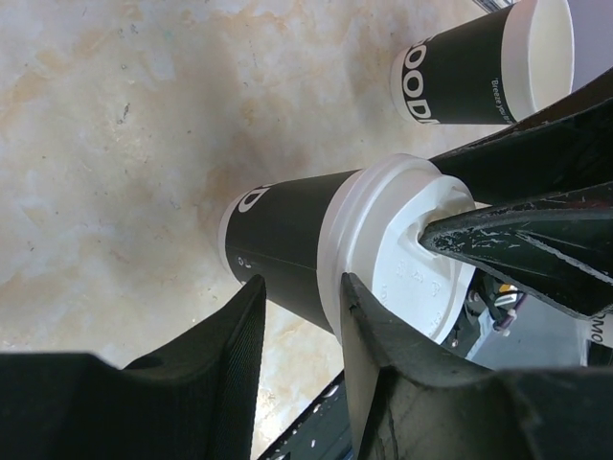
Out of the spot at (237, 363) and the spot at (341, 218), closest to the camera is the spot at (237, 363).
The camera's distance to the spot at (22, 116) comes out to 0.171 m.
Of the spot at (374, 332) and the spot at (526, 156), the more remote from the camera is the spot at (526, 156).
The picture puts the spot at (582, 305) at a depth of 0.176 m.
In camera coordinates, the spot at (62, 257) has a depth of 0.186 m.
